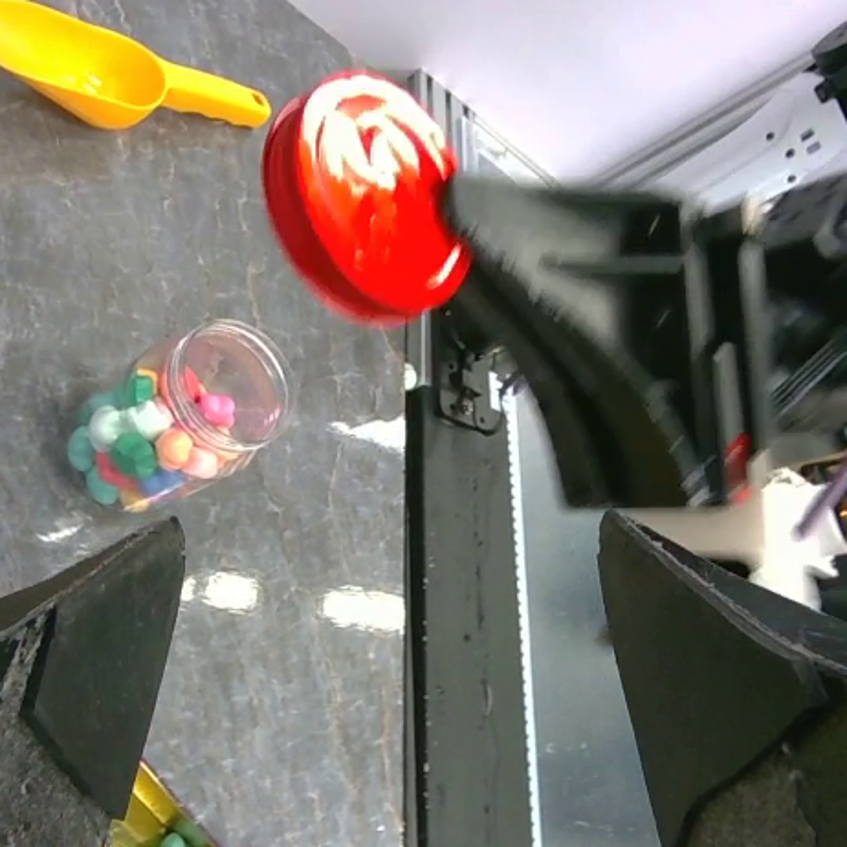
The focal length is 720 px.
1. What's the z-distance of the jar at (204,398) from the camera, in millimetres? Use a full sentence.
The jar at (204,398) is at a depth of 355 millimeters.
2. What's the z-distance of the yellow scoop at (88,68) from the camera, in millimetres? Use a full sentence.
The yellow scoop at (88,68) is at a depth of 447 millimeters.
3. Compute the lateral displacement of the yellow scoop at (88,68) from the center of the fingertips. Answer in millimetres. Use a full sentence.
The lateral shift required before the jaws line up with the yellow scoop at (88,68) is 190 millimeters to the left.
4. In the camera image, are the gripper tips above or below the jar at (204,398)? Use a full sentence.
In the camera image, the gripper tips are below the jar at (204,398).
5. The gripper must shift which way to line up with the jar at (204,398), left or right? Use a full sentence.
Relative to the gripper, the jar at (204,398) is on the left.
